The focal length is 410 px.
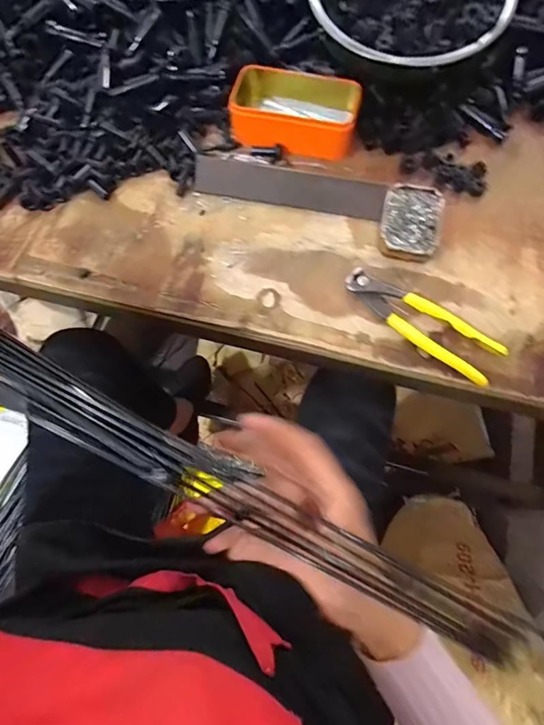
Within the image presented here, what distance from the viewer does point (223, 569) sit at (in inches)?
19.16

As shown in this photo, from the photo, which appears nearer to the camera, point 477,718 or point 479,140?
point 477,718

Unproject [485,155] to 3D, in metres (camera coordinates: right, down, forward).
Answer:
(0.259, -0.253, 0.495)

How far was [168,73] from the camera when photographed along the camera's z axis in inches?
19.12

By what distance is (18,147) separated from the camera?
1.583 ft

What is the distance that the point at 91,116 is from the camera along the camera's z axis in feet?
1.657

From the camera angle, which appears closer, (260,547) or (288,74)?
(260,547)

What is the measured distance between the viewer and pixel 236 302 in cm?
42.9

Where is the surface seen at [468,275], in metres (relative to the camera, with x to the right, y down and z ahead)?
(0.210, -0.093, 0.434)

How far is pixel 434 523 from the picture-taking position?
0.872 m

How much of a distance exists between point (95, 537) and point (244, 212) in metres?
0.404

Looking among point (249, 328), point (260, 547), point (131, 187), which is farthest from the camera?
point (131, 187)

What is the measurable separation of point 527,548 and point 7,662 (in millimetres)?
1026

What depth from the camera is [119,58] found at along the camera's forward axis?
504 millimetres

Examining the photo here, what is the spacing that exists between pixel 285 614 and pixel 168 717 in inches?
10.93

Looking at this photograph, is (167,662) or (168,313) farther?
(168,313)

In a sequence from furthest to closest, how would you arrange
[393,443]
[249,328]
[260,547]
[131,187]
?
[393,443] → [131,187] → [249,328] → [260,547]

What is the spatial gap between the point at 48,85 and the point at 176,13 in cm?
18.8

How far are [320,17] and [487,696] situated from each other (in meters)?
0.950

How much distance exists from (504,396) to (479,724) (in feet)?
0.835

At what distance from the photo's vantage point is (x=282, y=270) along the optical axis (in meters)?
0.446

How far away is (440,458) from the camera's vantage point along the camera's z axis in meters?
1.084

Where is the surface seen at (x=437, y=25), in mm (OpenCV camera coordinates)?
(174, -354, 426)
